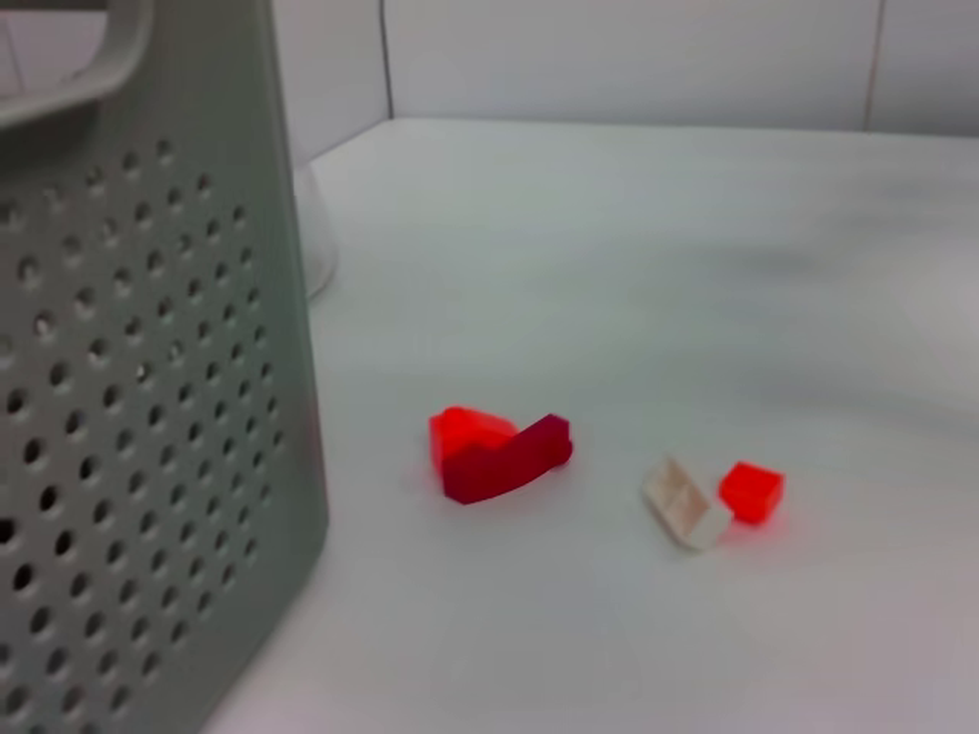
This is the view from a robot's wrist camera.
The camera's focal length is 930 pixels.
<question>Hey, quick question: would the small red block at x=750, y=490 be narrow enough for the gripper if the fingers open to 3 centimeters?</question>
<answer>Yep</answer>
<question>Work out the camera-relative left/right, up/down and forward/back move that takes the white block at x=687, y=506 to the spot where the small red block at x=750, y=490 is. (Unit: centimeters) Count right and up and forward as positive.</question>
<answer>(2.0, 0.5, 0.3)</answer>
